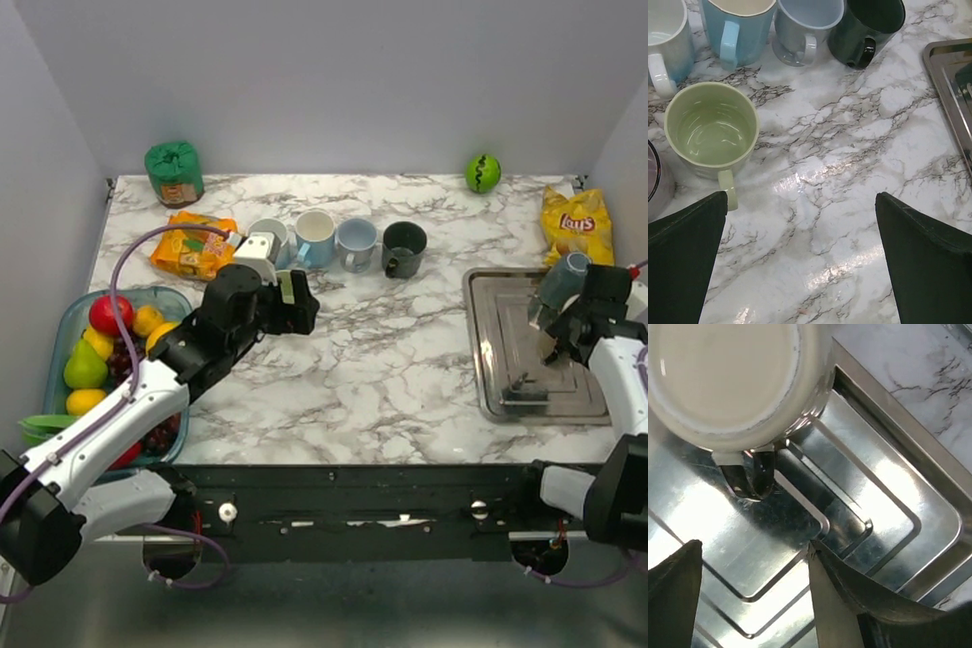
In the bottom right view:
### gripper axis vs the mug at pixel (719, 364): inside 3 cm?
no

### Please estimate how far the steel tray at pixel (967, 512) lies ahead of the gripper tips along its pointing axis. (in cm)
5.4 cm

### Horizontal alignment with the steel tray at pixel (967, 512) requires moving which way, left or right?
right

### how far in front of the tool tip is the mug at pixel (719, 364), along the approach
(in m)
0.049 m

